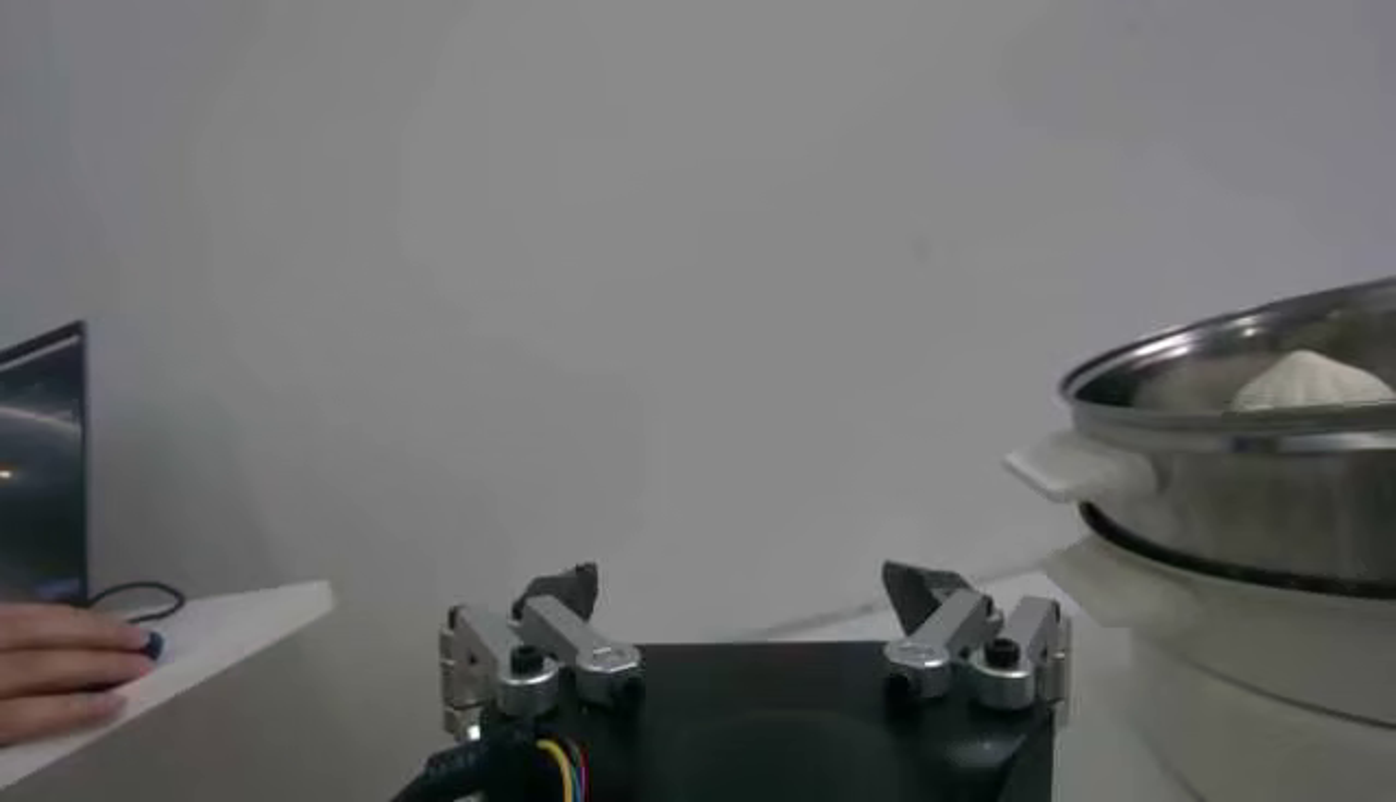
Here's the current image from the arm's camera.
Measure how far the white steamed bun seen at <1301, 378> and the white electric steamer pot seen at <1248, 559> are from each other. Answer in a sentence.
Going straight from the white steamed bun seen at <1301, 378> to the white electric steamer pot seen at <1248, 559> covers 17.8 cm.

